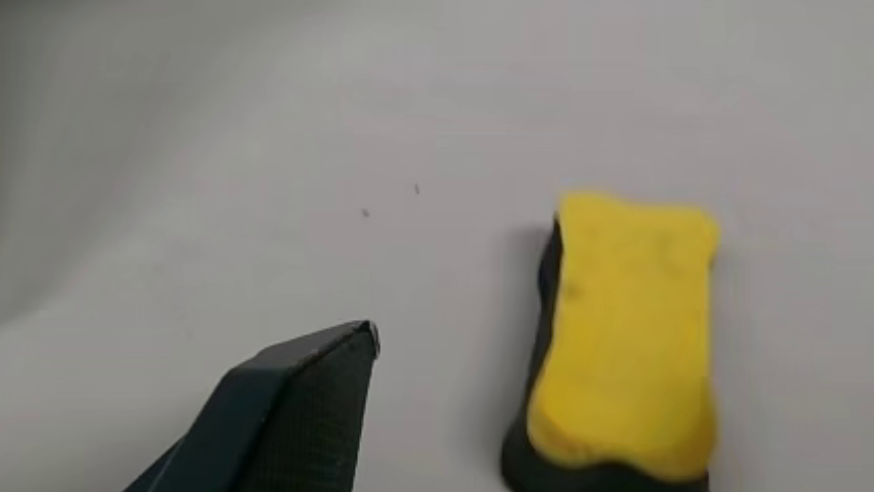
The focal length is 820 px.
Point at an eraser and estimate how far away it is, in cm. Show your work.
Location: (618, 362)
Edges: (535, 343), (709, 372)
Size in pixels = sqrt((709 - 535)^2 + (372 - 343)^2) = 176 px
True size ≈ 3.2 cm
Distance from the camera = focal length * true size / size in pixels = 820 * 3.2 / 176 = 14.9 cm
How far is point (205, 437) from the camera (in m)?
0.069
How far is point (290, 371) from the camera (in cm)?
7.7
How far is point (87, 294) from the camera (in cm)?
15.8
